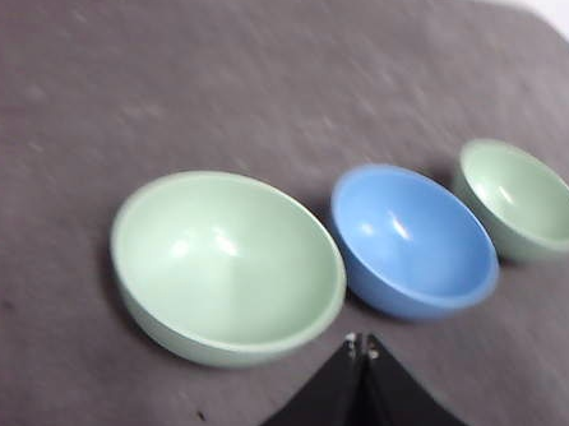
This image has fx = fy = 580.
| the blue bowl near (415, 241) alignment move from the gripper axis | Right: 0.045 metres / down: 0.103 metres. |
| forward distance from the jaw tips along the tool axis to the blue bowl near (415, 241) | 0.353 metres. |
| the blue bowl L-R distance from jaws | Right: 0.045 metres. |
